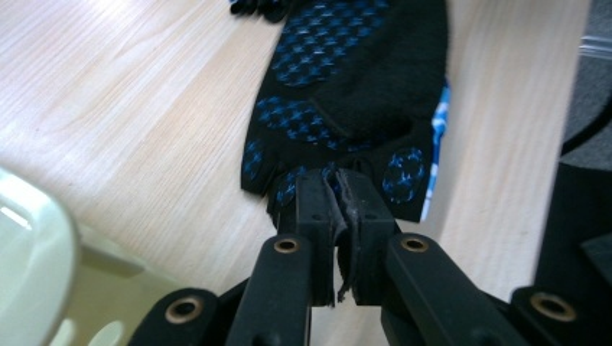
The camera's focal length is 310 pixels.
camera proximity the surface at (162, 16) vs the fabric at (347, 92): The fabric at (347, 92)
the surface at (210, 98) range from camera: 180 millimeters
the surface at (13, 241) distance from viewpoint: 152 millimeters
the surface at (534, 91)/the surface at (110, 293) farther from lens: The surface at (534, 91)
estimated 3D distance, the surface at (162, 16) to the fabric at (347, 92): 169 millimeters
